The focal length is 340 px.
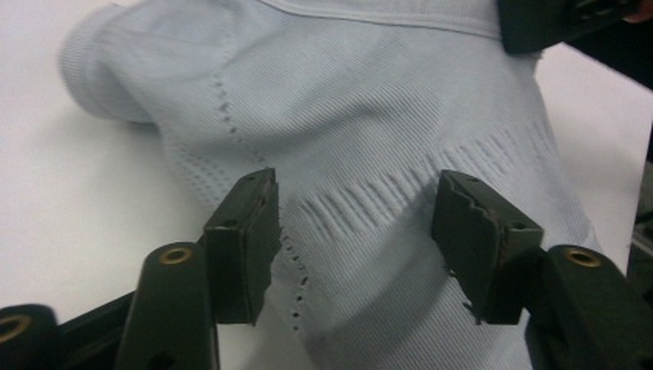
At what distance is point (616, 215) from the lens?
0.729ft

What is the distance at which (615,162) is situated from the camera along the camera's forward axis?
251 millimetres

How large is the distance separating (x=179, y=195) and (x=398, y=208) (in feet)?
0.41

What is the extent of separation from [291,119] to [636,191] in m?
0.27

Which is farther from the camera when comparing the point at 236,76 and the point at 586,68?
the point at 586,68

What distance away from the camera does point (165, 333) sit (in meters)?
0.05

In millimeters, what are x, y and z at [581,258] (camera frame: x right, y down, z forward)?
(52, 15, 68)

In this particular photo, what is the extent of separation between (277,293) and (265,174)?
0.131 feet

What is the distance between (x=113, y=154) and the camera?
184 mm

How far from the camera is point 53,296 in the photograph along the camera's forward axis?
142mm

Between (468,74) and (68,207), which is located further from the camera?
(68,207)

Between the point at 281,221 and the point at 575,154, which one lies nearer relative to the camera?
the point at 281,221

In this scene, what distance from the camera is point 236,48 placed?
5.16 inches

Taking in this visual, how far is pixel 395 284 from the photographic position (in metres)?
0.10

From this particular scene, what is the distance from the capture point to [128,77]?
12.6cm

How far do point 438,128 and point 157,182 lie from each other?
0.14 m

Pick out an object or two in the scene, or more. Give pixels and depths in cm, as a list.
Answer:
- sock (370, 116): 11.7 cm

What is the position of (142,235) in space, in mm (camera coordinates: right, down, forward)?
(-90, 24, 163)
